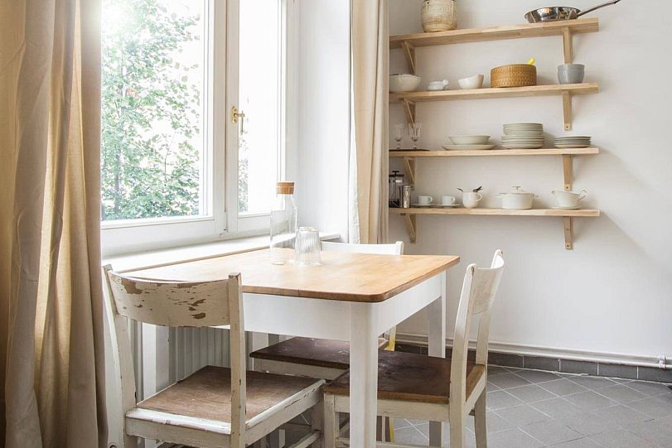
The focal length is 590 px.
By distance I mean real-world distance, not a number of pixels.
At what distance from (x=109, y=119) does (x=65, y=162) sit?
731 mm

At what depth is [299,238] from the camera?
2003 mm

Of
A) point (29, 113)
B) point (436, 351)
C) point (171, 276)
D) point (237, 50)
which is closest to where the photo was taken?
point (29, 113)

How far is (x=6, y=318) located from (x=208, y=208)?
4.19 ft

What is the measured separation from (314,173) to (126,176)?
1.34 m

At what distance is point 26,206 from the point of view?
4.36 feet

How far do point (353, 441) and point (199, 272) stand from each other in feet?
2.26

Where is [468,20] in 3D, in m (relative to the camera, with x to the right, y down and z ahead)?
(0.80, -1.23, 3.51)

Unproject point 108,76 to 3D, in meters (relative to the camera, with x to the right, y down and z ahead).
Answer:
(-0.79, -0.51, 2.11)

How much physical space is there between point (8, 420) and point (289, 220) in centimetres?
104

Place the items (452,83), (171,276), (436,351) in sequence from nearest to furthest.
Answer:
(171,276) → (436,351) → (452,83)

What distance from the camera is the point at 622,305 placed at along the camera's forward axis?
10.6ft

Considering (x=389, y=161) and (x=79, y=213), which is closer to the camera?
(x=79, y=213)

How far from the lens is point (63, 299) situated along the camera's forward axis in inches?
58.3

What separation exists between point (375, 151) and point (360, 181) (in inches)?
7.9

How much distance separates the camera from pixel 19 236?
4.35ft

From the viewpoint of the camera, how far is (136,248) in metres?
2.19

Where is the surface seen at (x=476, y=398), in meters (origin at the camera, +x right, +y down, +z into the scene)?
(0.43, 0.53, 1.81)

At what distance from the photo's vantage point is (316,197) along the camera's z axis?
3.36 meters

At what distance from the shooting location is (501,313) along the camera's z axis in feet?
11.5

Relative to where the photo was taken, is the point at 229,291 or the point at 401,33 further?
the point at 401,33

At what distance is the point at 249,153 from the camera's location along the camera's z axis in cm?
296

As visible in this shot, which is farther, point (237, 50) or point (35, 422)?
point (237, 50)
